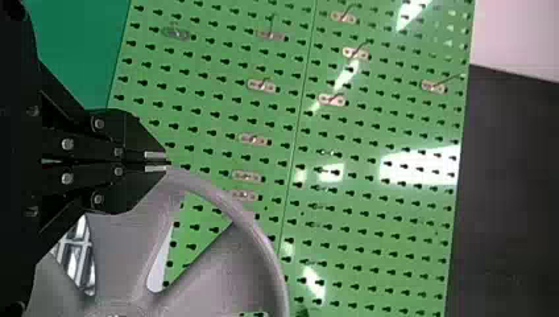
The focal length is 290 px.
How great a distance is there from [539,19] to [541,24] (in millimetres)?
20

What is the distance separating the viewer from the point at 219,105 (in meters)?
0.761

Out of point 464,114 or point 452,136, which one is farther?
point 464,114

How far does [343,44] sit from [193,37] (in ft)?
1.388

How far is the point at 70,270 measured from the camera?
1.800 feet

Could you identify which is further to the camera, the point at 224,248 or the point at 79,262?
the point at 79,262

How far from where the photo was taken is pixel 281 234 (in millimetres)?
755

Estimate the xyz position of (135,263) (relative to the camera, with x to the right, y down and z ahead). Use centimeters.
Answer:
(-11.9, 8.5, 23.4)

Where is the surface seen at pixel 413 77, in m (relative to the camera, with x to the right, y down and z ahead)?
(0.397, -0.245, 0.836)

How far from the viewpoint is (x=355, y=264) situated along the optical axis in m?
0.773

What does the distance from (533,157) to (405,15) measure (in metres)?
0.633

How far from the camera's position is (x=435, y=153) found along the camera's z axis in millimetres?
829

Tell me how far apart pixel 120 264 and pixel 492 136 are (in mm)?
1086

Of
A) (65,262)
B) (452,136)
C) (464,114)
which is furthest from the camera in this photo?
(464,114)

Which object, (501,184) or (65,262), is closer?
(65,262)

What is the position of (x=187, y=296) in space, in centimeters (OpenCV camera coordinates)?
(-8.0, 11.9, 24.9)

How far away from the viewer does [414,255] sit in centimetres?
79.6

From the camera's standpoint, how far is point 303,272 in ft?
2.475

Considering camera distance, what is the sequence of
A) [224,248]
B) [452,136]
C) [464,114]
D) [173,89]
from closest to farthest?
[224,248] < [173,89] < [452,136] < [464,114]

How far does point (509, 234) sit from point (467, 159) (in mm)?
280

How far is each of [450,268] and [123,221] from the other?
0.967 m

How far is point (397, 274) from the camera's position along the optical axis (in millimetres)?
785

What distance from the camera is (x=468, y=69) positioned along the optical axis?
921 millimetres
